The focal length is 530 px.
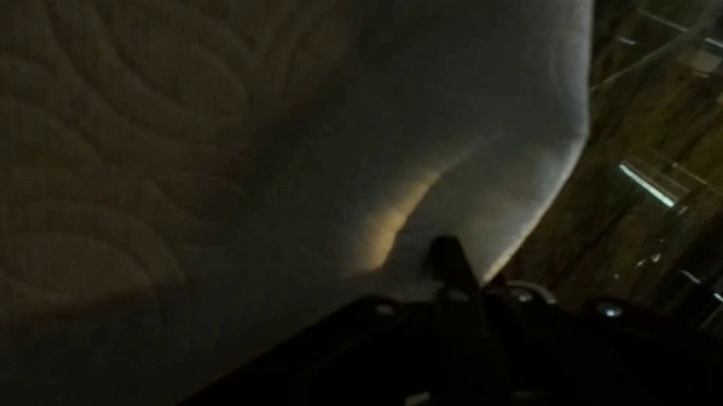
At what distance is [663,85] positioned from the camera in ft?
0.633

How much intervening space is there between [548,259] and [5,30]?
0.211 metres

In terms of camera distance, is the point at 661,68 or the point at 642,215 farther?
the point at 642,215

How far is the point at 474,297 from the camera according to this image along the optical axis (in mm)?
118

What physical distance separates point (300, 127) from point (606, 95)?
0.113 m

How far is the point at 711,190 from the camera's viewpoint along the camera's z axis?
306 millimetres

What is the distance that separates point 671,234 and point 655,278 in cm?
5.4

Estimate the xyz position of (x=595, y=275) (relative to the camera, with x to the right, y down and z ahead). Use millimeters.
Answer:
(125, 39, 283)

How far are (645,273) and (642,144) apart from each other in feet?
0.506

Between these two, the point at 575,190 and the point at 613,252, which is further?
the point at 613,252

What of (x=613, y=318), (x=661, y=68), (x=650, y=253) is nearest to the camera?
(x=613, y=318)

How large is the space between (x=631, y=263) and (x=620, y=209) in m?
0.080

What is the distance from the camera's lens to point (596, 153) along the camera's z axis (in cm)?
19.7

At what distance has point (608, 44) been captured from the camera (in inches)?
6.23

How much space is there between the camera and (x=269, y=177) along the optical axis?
11.5 centimetres

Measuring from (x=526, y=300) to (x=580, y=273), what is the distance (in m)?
0.165

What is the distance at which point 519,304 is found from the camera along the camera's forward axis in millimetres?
118

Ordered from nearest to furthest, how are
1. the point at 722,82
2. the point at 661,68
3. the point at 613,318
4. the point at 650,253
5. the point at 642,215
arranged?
the point at 613,318 → the point at 661,68 → the point at 722,82 → the point at 642,215 → the point at 650,253

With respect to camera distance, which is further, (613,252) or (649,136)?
(613,252)

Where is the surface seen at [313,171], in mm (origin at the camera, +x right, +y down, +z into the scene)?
(-11, -7, 121)

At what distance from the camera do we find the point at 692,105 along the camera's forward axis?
21.8 centimetres

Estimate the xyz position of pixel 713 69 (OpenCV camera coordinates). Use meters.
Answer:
(0.138, -0.053, 0.209)

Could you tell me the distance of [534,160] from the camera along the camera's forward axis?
0.153m
